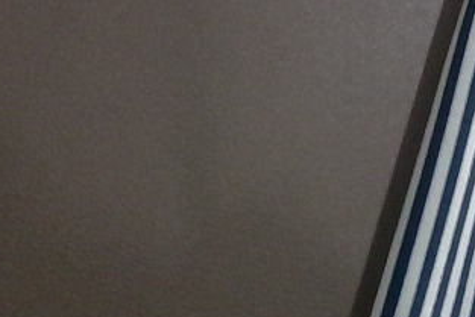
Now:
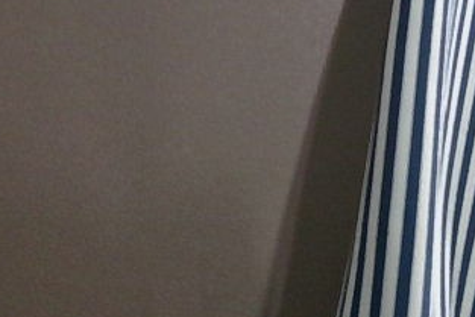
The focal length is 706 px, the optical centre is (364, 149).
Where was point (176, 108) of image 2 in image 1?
[264, 146]
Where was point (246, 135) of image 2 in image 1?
[334, 175]
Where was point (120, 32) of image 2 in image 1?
[208, 65]
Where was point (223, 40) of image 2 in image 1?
[311, 73]
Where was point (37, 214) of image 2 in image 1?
[121, 260]
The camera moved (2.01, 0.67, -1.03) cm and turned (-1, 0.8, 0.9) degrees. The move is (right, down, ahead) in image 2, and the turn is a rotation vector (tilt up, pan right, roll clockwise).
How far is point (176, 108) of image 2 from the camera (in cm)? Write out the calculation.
In image 1: (264, 146)
Lens distortion: small
With the camera's turn undone = (264, 146) rotated by (1, -0.8, -0.9) degrees = (254, 135)
Parallax in x = 254 - 176 = 78 px
Pixels from centre = 254 - 364 = -110 px
Depth = (focal length · move right - pixels from centre · move ahead) / parallax = (706 · 2.01 - (-110) · (-1.03)) / 78 = (1419.06 - 113.3) / 78 = 1305.76 / 78 = 16.7 cm
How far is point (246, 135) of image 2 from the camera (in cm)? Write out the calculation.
In image 1: (334, 175)
Lens distortion: small
With the camera's turn undone = (334, 175) rotated by (1, -0.8, -0.9) degrees = (324, 163)
Parallax in x = 324 - 246 = 78 px
Pixels from centre = 324 - 364 = -40 px
Depth = (focal length · move right - pixels from centre · move ahead) / parallax = (706 · 2.01 - (-40) · (-1.03)) / 78 = (1419.06 - 41.2) / 78 = 1377.86 / 78 = 17.7 cm
